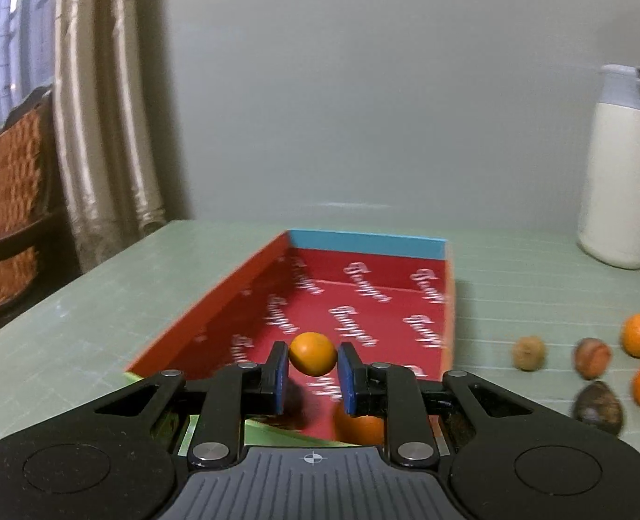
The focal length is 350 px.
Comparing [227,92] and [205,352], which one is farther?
[227,92]

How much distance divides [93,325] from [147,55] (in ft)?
1.950

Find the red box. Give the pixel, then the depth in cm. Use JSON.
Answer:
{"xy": [361, 299], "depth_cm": 33.5}

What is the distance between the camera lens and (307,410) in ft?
0.691

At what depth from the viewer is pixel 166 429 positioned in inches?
2.78

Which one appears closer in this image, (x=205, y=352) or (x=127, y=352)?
(x=205, y=352)

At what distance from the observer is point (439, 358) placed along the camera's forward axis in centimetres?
24.8

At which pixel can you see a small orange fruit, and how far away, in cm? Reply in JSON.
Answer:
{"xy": [312, 354], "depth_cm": 13.1}

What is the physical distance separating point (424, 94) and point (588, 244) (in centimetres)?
32.5

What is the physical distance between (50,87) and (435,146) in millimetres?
855

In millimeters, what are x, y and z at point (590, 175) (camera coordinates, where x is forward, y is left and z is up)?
(354, -363, 115)

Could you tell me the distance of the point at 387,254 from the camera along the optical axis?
337 mm

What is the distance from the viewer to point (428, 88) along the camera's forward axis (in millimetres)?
465

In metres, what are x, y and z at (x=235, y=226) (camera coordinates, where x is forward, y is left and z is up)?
(0.577, 0.143, 0.057)

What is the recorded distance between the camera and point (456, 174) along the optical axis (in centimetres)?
50.2

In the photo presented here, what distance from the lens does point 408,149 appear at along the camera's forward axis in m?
0.514

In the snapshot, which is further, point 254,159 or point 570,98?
point 254,159

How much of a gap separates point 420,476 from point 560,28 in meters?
0.599

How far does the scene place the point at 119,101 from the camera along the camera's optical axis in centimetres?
55.9

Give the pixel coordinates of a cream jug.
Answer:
(620, 178)
